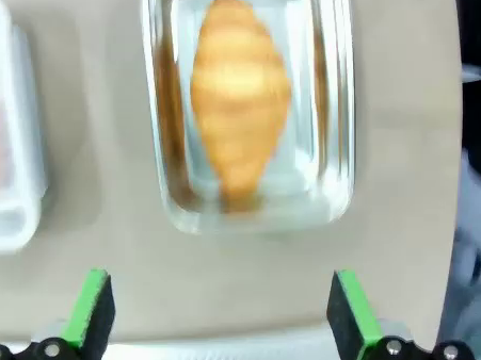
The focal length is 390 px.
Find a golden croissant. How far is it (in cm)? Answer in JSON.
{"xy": [241, 93], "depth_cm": 23.6}
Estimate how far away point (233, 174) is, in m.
0.268
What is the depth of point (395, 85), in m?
0.286
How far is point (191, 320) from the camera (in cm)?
33.6
